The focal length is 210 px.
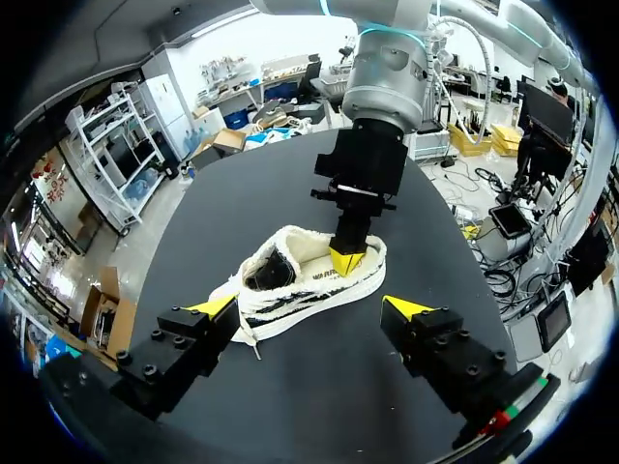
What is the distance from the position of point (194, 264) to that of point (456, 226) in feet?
1.644

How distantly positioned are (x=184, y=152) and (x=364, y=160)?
4.196 meters

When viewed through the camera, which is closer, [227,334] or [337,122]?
[227,334]

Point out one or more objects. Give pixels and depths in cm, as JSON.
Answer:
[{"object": "shoe", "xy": [291, 291], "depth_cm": 18.2}]

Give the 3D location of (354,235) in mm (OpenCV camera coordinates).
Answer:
(51, 10, 240)

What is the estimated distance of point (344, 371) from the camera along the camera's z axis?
0.198m

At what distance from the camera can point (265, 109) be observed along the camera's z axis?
120.4 cm

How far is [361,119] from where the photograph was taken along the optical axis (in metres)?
0.194

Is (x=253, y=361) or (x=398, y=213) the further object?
(x=398, y=213)

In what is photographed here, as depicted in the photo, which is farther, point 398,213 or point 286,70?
point 286,70

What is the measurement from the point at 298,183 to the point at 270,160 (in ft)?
0.572

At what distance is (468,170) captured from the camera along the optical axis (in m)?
1.457

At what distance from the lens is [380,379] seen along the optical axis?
0.181 m

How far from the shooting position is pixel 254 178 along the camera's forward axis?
525 millimetres

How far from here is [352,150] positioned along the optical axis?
8.12 inches

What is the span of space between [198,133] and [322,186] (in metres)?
3.685

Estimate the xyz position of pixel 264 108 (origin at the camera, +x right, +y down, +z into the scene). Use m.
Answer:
(-0.322, -0.816, 1.214)

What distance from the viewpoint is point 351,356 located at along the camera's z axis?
210 mm
